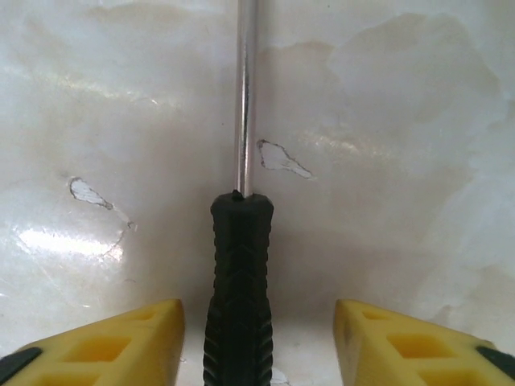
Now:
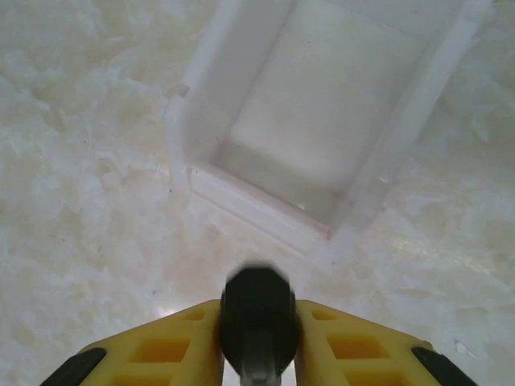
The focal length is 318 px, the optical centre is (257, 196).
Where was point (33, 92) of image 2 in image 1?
out of view
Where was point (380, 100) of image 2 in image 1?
out of view
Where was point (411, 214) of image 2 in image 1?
out of view
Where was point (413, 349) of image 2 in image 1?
on the gripper
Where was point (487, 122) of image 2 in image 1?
out of view
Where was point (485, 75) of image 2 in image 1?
out of view
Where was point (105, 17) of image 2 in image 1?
out of view
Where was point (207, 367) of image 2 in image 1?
on the gripper
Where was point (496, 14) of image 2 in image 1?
out of view
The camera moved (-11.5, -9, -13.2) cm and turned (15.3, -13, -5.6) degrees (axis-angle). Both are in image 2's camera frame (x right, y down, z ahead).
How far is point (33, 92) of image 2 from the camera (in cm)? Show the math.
Match in image 1: out of view, so can't triangulate
Estimated depth ≈ 27.7 cm
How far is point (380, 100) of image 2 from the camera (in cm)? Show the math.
Match in image 1: out of view, so can't triangulate
Estimated depth ≈ 22.3 cm
